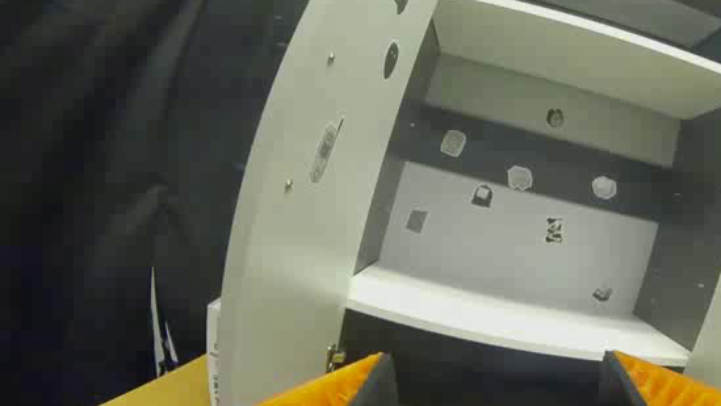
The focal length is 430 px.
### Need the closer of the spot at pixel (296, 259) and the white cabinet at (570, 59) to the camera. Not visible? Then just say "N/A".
the spot at pixel (296, 259)

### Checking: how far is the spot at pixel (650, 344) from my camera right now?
45.1cm

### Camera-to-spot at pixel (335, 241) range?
41.7cm

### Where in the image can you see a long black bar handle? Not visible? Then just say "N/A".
N/A

